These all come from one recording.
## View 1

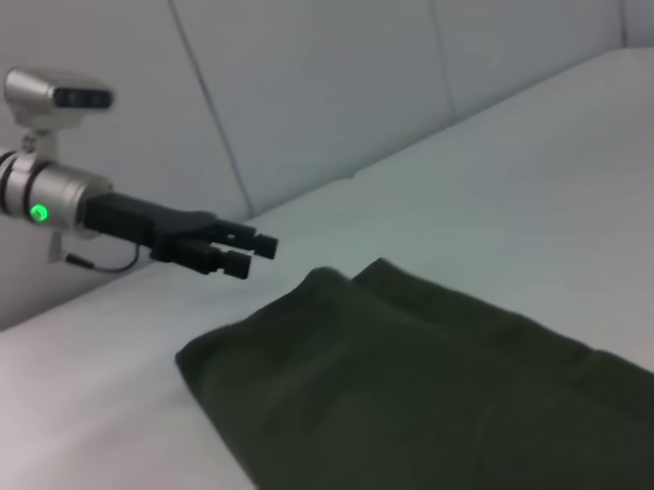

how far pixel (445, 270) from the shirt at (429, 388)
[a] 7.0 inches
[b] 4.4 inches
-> [a] 7.0 inches
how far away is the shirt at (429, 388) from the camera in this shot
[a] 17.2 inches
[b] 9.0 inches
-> [a] 17.2 inches
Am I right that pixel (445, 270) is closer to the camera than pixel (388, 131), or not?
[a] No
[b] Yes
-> [b] Yes
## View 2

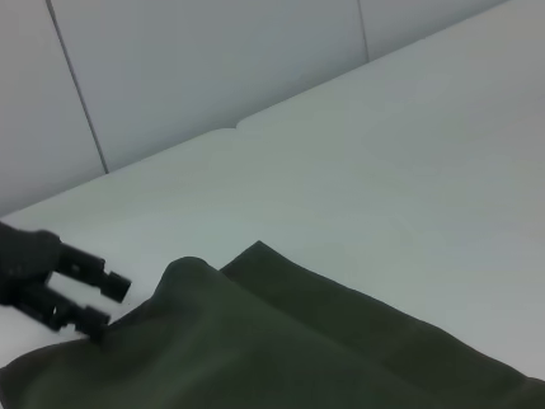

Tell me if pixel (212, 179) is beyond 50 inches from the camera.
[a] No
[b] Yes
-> [a] No
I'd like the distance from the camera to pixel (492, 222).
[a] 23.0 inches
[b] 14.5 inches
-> [a] 23.0 inches
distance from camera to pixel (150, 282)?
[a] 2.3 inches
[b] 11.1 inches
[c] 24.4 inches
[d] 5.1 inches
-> [c] 24.4 inches
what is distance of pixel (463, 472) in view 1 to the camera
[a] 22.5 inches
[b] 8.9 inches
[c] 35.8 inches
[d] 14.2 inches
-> [d] 14.2 inches
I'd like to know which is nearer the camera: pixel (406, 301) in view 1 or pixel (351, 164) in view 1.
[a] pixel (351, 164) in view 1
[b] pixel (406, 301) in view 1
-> [b] pixel (406, 301) in view 1
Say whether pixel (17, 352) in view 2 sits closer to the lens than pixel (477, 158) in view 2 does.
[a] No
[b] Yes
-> [b] Yes
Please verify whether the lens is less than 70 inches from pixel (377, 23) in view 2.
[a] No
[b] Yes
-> [b] Yes
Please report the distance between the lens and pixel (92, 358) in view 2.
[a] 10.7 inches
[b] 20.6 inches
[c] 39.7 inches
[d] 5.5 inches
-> [b] 20.6 inches
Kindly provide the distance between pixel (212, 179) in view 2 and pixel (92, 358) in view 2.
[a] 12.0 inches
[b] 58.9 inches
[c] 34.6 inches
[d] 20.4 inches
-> [a] 12.0 inches
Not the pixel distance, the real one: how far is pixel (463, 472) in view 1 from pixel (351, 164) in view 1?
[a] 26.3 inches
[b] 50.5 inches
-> [a] 26.3 inches
